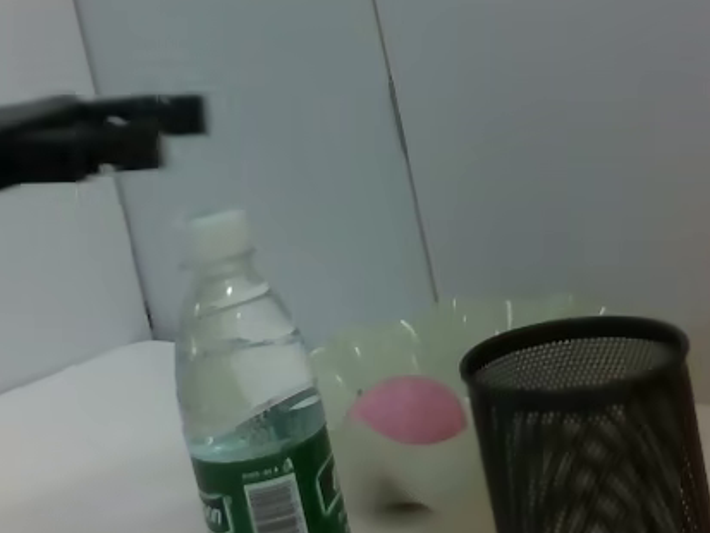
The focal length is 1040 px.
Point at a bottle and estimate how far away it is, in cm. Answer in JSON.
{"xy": [250, 427], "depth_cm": 41.5}
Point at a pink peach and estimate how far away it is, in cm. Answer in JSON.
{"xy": [410, 410], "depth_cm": 51.4}
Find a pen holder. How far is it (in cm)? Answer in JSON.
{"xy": [585, 453], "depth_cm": 35.8}
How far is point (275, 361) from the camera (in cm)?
42.2
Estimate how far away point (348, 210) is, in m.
0.76
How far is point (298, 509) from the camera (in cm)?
41.7
